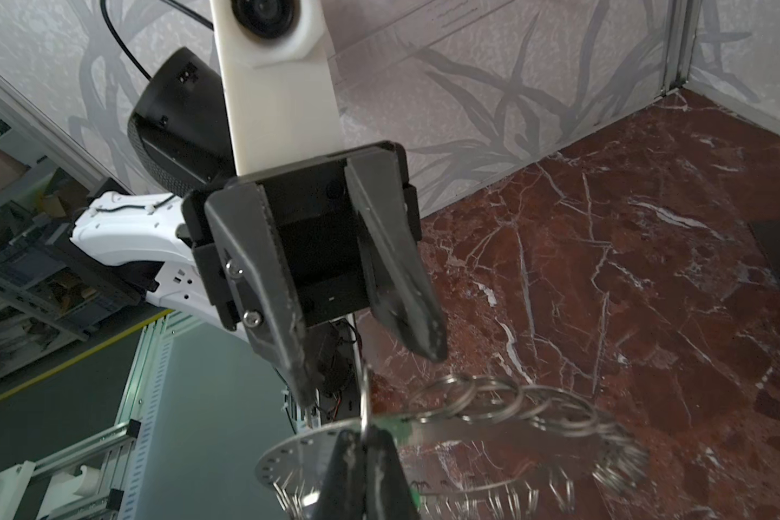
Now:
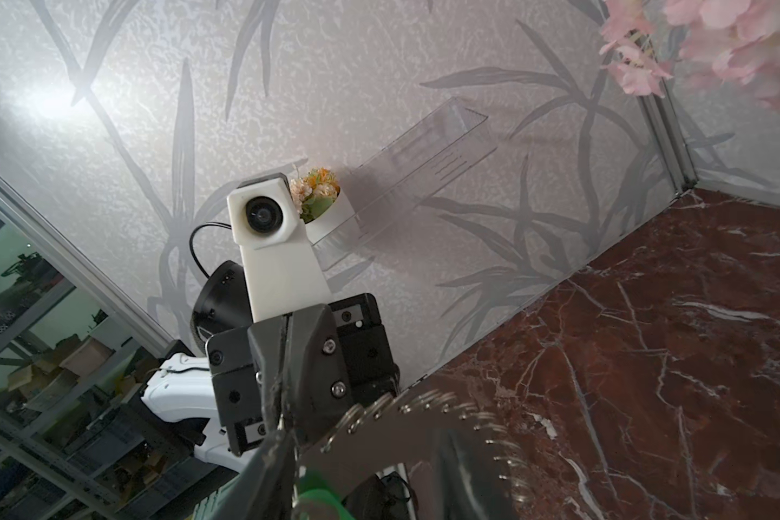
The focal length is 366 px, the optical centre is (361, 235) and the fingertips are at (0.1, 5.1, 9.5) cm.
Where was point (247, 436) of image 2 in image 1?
[240, 317]
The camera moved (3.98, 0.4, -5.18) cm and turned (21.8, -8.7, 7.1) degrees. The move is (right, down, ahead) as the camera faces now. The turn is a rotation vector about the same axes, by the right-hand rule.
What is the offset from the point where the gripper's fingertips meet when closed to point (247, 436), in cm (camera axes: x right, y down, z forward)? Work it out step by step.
In image 1: (240, 317)
Lens distortion: small, but non-square pixels can throw off triangulation
Estimated depth ≈ 20.9 cm
Right of the camera ≈ -6.5 cm
Down from the camera ≈ 10.7 cm
Offset = (right, down, depth) - fingertips = (-6.5, 10.7, 20.9) - (0.1, 5.1, 9.5) = (-6.6, 5.6, 11.4) cm
Between the fingers? no
